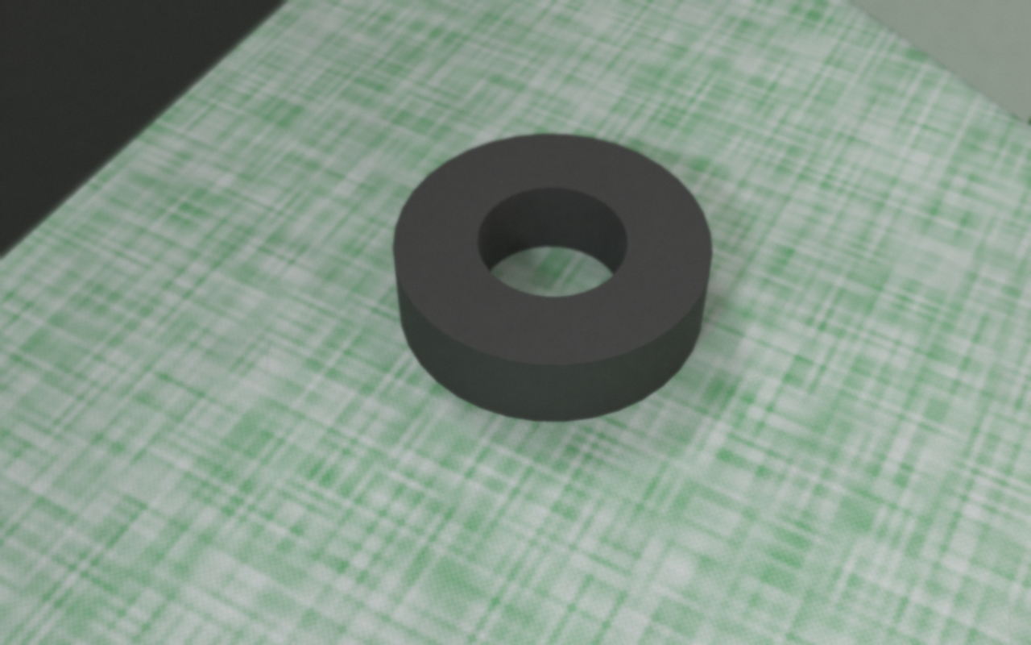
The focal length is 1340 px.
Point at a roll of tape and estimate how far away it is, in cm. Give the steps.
Position in the image: (552, 336)
Opposite edges: (395, 277), (709, 277)
Span in the image = 709 − 395 = 314 px
True span ≈ 6.5 cm
Depth = focal length × true span ÷ span in the image = 1340 × 6.5 ÷ 314 = 27.7 cm
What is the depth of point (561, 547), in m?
0.257
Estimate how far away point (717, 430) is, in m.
0.275
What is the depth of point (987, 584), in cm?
25.1
